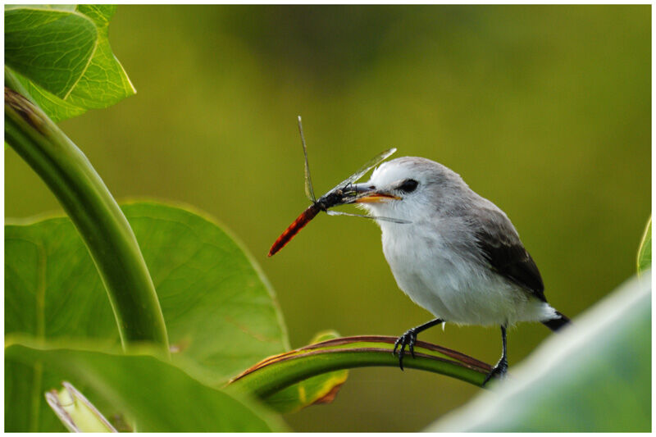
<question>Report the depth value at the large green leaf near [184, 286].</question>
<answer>46.3 cm.</answer>
